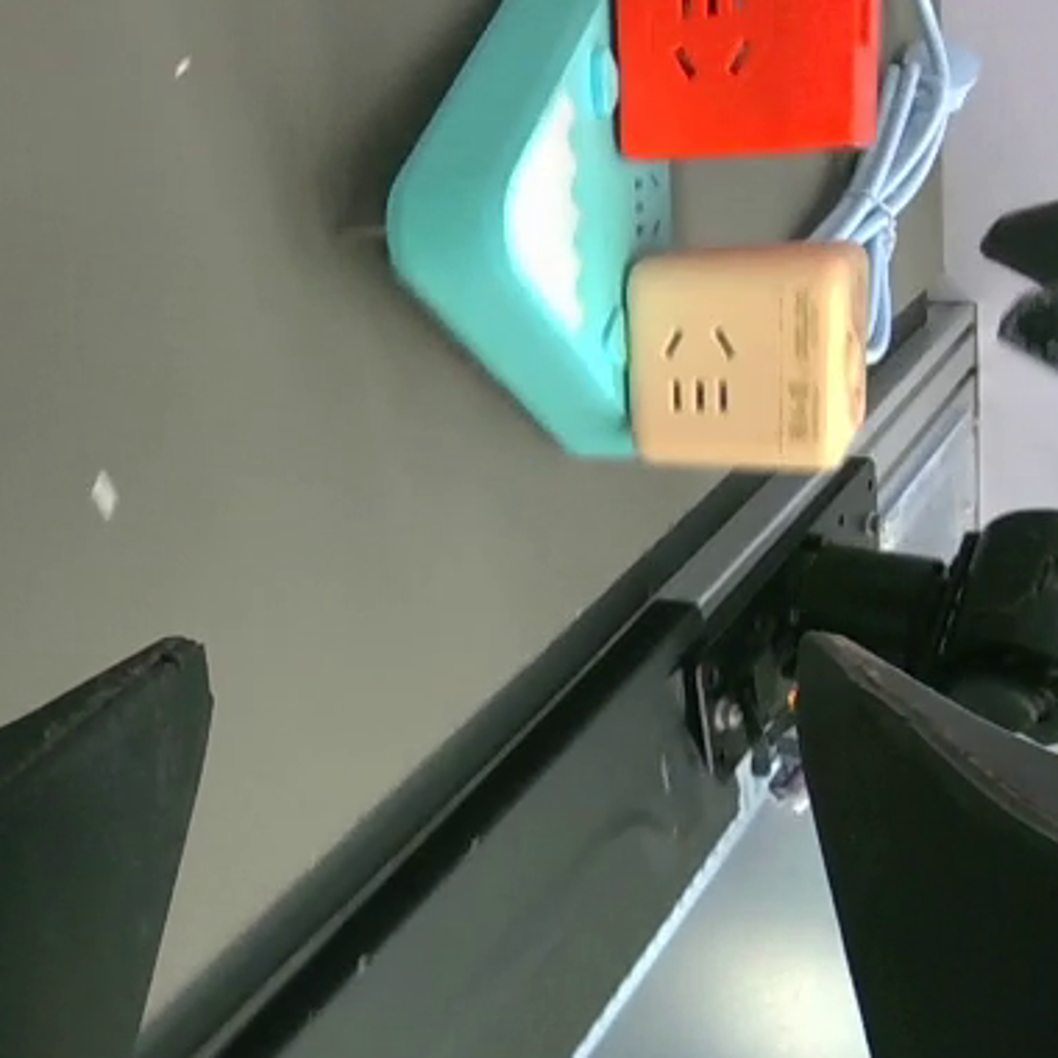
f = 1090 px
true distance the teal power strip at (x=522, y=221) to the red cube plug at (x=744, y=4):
8.5 cm.
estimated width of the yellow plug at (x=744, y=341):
6.2 cm.
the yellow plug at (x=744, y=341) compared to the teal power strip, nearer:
The teal power strip.
